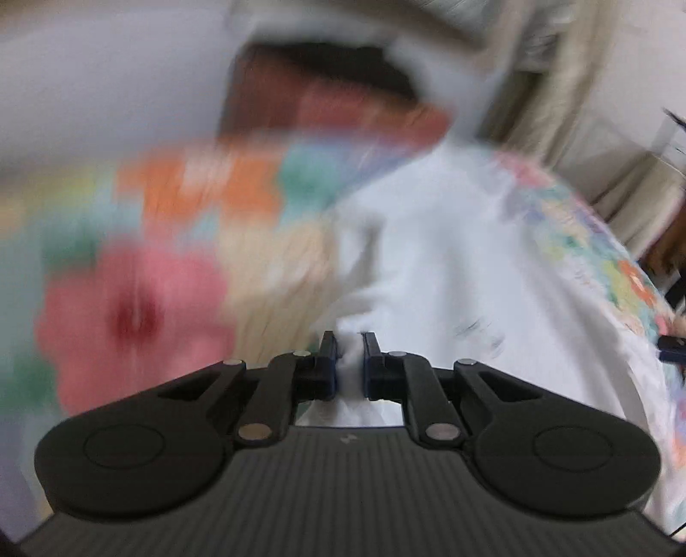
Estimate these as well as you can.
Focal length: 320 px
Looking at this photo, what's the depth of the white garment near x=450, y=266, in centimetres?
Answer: Looking through the camera, the white garment near x=450, y=266 is about 31.5 centimetres away.
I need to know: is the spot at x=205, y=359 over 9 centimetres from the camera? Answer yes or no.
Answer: yes
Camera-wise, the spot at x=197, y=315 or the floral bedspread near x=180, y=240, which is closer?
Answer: Of the spot at x=197, y=315 and the floral bedspread near x=180, y=240, the shallower in depth is the spot at x=197, y=315.
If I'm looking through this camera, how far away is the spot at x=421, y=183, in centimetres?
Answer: In camera coordinates, the spot at x=421, y=183 has a depth of 39.9 centimetres.
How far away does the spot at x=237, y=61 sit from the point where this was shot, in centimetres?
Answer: The spot at x=237, y=61 is at a depth of 54.7 centimetres.
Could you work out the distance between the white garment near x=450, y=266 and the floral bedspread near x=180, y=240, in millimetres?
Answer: The distance separating the white garment near x=450, y=266 and the floral bedspread near x=180, y=240 is roughly 257 millimetres.
